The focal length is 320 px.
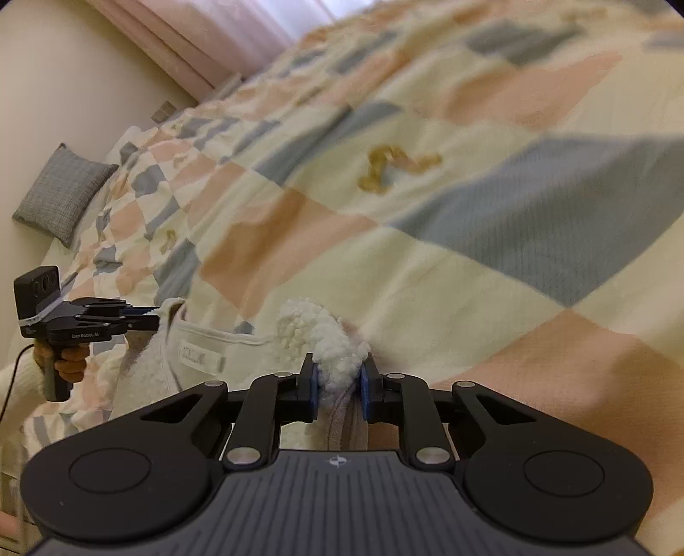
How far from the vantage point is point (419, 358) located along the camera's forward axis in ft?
0.503

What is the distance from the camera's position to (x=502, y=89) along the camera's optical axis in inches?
8.18

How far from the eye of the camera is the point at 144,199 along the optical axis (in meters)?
0.696

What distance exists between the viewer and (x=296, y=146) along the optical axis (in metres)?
0.312

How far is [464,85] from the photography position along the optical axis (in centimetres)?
23.4

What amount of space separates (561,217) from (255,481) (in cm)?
16.8

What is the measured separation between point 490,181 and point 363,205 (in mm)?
95

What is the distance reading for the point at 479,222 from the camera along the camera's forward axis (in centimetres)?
16.4

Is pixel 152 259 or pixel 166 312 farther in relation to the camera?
pixel 152 259

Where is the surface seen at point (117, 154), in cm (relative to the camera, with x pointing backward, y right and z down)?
(-109.5, -101.2, -61.6)

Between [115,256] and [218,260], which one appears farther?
[115,256]

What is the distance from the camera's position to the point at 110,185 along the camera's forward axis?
91.8 centimetres

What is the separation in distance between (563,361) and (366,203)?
0.554 feet

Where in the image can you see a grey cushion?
(63,192)

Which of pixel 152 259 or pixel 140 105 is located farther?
pixel 140 105

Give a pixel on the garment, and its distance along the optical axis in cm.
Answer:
(200, 355), 26.2 cm

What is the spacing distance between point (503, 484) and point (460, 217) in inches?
6.12

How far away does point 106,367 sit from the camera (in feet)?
1.402

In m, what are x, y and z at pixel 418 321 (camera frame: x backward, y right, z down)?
(-0.163, 0.040, 0.016)
